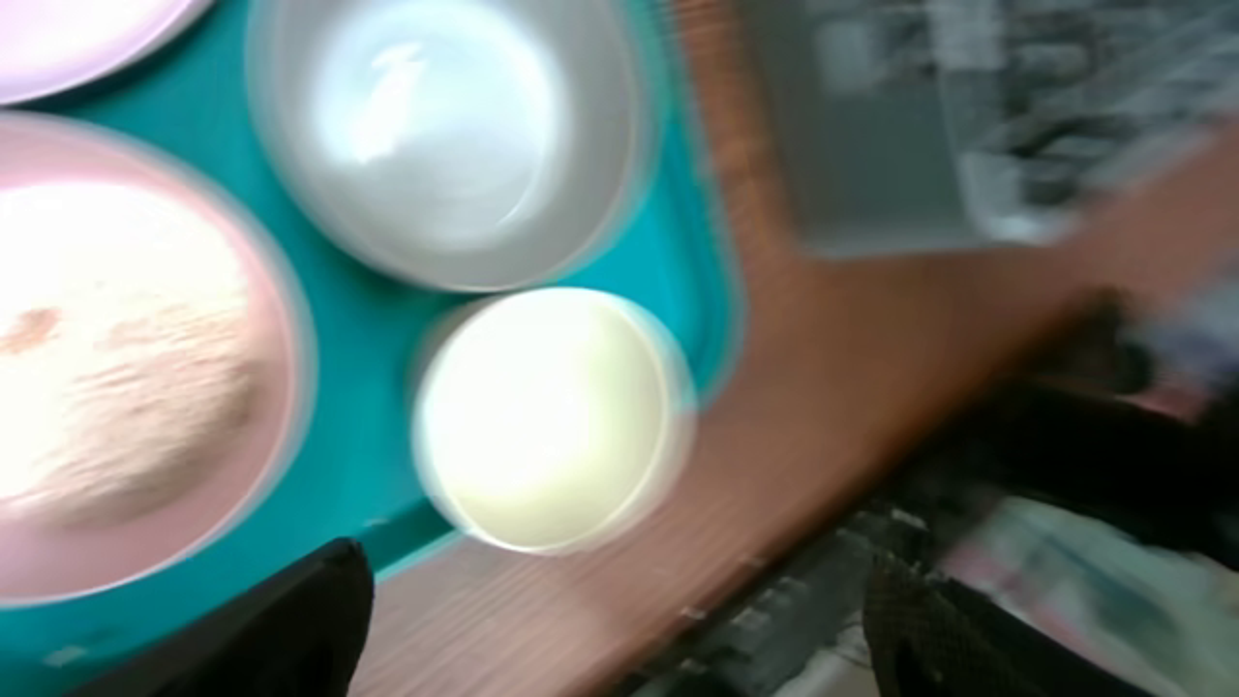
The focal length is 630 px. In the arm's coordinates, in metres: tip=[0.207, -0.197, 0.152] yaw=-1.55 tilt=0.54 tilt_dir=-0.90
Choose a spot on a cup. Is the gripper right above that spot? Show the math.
Cup: pixel (552, 419)
Where the gripper would land: (476, 426)
Gap right in the image ≈ 0.024 m
Gap up in the image ≈ 0.000 m
Image right, in the arm's axes = (cos(yaw), sin(yaw)) = (cos(-1.55), sin(-1.55)) = (0.021, -1.000)
Image up, in the arm's axes = (-sin(yaw), cos(yaw)) = (1.000, 0.021)
Move = gap right × image right + gap up × image up = 0.024 × (0.021, -1.000) + 0.000 × (1.000, 0.021) = (0.001, -0.024) m
Target = tip + move = (0.207, -0.197) + (0.001, -0.024) = (0.208, -0.221) m
Length of the move = √(0.001² + (-0.024)²) = 0.024 m
Lined up (within 0.02 m)? 0.024 ≥ 0.02, so no
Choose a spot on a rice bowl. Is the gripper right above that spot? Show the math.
Rice bowl: pixel (117, 388)
Where the gripper would land: (476, 426)
Gap right in the image ≈ -0.096 m
Gap up in the image ≈ 0.008 m
Image right, in the arm's axes = (cos(yaw), sin(yaw)) = (cos(-1.55), sin(-1.55)) = (0.021, -1.000)
Image up, in the arm's axes = (-sin(yaw), cos(yaw)) = (1.000, 0.021)
Move = gap right × image right + gap up × image up = -0.096 × (0.021, -1.000) + 0.008 × (1.000, 0.021) = (0.006, 0.096) m
Target = tip + move = (0.207, -0.197) + (0.006, 0.096) = (0.213, -0.101) m
Length of the move = √(0.006² + 0.096²) = 0.096 m
Lined up (within 0.02 m)? 0.096 ≥ 0.02, so no
